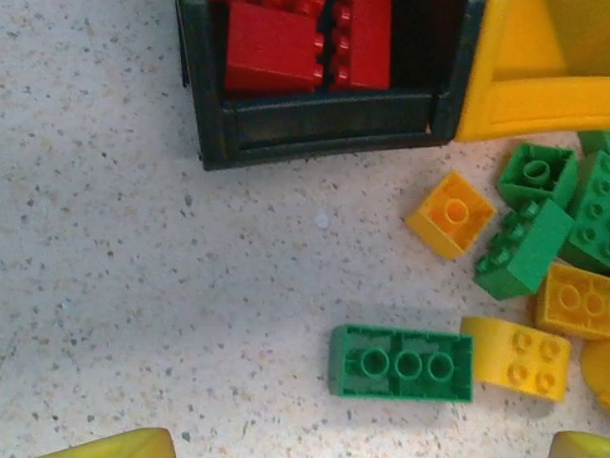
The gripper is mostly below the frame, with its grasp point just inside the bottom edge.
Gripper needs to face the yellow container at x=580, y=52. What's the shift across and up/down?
Right: 13.1 cm, up: 6.1 cm.
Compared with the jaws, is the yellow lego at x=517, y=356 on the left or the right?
Right.
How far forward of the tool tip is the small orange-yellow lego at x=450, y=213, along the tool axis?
~17.1 cm.
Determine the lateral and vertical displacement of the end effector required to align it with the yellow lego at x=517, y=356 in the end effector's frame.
Right: 7.7 cm, down: 7.1 cm.
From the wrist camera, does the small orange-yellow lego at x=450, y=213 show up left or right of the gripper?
Right.
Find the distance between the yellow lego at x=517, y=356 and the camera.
~24.1 cm.
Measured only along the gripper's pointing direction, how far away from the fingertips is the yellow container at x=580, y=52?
~25.8 cm.
